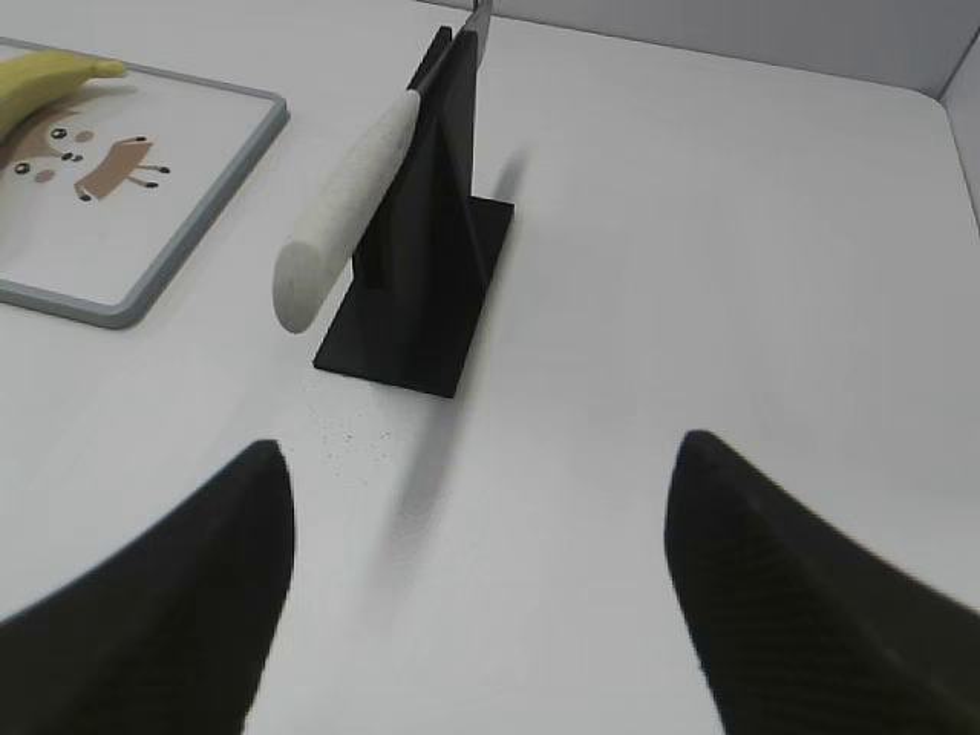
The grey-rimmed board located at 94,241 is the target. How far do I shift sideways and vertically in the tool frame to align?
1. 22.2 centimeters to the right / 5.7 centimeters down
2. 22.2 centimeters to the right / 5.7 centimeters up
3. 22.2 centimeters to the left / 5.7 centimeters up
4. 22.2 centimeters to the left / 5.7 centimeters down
4

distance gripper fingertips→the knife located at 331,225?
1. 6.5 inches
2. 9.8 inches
1

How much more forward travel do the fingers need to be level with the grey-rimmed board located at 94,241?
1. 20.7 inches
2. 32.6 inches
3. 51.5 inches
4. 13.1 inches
4

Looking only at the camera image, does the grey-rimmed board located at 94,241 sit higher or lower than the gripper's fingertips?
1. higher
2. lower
1

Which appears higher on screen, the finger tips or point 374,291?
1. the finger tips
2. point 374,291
2

